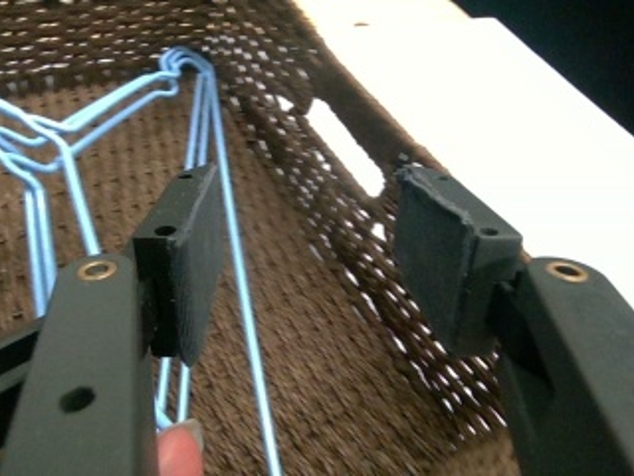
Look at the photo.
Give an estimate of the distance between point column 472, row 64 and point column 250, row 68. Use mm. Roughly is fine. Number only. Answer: 376
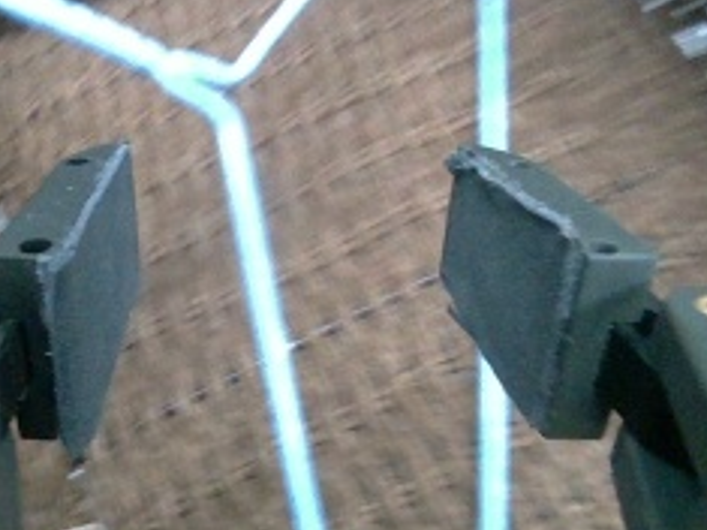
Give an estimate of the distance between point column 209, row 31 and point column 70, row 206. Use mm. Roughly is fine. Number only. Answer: 184
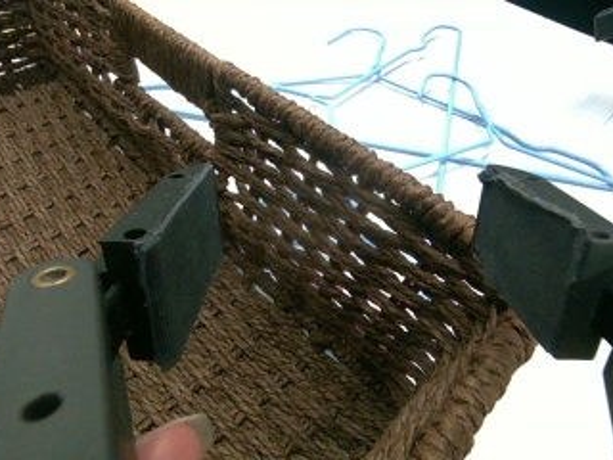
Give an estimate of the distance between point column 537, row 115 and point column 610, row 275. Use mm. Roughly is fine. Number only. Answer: 363
